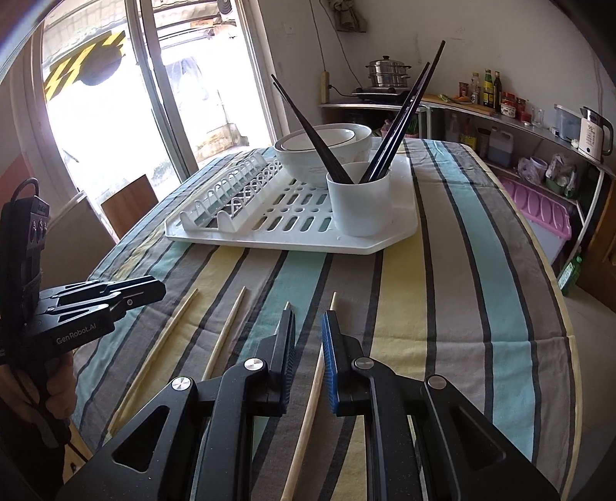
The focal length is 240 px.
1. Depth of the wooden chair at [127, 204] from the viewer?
Roughly 91.6 centimeters from the viewpoint.
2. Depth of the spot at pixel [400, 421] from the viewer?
Roughly 5.1 centimeters from the viewpoint.
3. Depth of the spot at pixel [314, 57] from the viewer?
Roughly 112.6 centimeters from the viewpoint.
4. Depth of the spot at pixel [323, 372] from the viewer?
Roughly 16.1 centimeters from the viewpoint.
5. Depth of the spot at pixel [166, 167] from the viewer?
Roughly 108.3 centimeters from the viewpoint.
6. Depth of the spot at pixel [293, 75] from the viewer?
Roughly 113.8 centimeters from the viewpoint.
